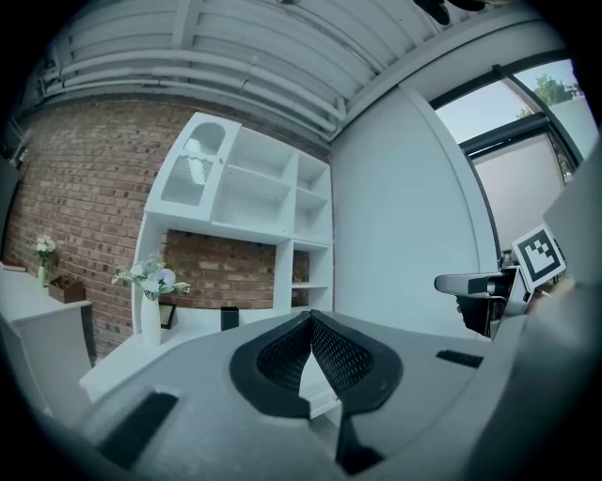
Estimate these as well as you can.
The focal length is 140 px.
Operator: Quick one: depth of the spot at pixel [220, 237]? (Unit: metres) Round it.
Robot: About 0.82 m from the camera.
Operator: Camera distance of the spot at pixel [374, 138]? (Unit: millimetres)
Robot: The camera is 1060 mm from the spot at pixel [374, 138].
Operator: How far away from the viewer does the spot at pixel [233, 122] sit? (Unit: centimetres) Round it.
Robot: Approximately 64 cm.
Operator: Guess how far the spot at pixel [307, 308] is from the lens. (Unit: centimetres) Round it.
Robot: About 95 cm from the camera.
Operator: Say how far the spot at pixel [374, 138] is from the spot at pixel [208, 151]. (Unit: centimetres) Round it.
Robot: Looks like 132 cm.
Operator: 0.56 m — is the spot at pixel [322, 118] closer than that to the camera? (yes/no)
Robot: No.
